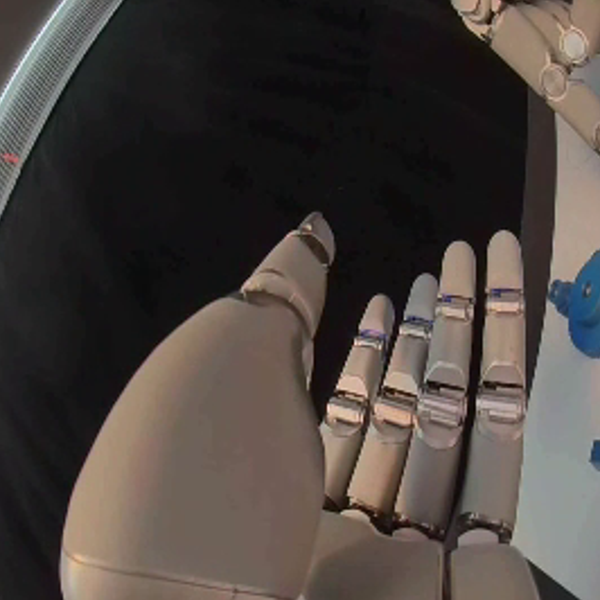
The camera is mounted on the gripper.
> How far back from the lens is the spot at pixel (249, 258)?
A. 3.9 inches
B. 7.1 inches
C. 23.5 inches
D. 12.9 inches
C. 23.5 inches
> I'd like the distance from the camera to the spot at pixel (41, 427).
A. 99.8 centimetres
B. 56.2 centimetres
B. 56.2 centimetres
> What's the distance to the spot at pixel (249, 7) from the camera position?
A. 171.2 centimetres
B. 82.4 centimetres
B. 82.4 centimetres
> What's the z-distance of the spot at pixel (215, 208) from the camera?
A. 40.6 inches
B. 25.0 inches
B. 25.0 inches
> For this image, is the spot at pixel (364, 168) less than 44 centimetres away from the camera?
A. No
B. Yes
A. No
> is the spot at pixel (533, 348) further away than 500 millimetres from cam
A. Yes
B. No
B. No
